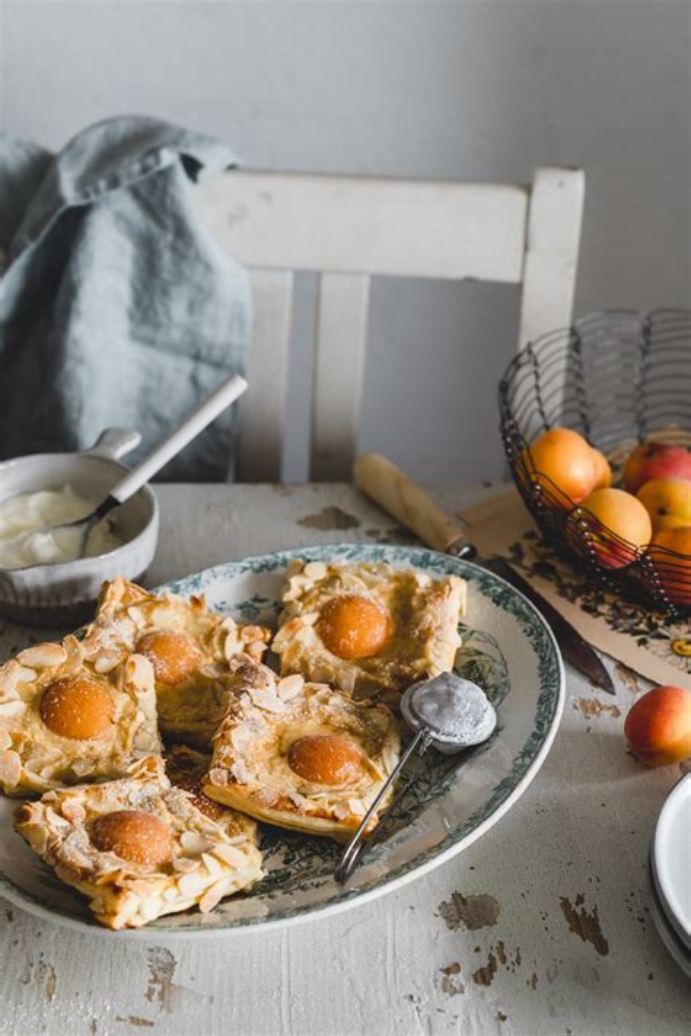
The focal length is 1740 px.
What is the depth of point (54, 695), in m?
0.91
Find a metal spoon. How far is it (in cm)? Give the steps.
Position in the image: (436, 727)
Endpoints: (334, 876), (470, 681)
Size in pixels = sqrt((470 - 334)^2 + (876 - 681)^2) = 238 px
Actual size ≈ 12.6 cm
Distance from the camera = focal length * actual size / size in pixels = 1740 * 12.6 / 238 = 92.1 cm
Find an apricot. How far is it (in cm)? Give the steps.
Position in the image: (563, 467)
Endpoints: (544, 433), (583, 499)
Size in pixels = sqrt((583 - 544)^2 + (499 - 433)^2) = 77 px
Actual size ≈ 4.9 cm
Distance from the camera = focal length * actual size / size in pixels = 1740 * 4.9 / 77 = 110.7 cm
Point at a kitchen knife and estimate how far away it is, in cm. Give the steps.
Position in the image: (461, 547)
Endpoints: (356, 459), (613, 684)
Size in pixels = sqrt((613 - 356)^2 + (684 - 459)^2) = 342 px
Actual size ≈ 22.3 cm
Distance from the camera = focal length * actual size / size in pixels = 1740 * 22.3 / 342 = 113.5 cm
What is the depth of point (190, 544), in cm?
113.9
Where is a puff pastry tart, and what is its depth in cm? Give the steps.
Position in the image: (137, 847)
Endpoints: (15, 821), (260, 873)
Size in pixels = sqrt((260 - 15)^2 + (873 - 821)^2) = 250 px
Actual size ≈ 12.0 cm
Distance from the camera = focal length * actual size / size in pixels = 1740 * 12.0 / 250 = 83.5 cm
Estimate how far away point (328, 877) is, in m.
0.85
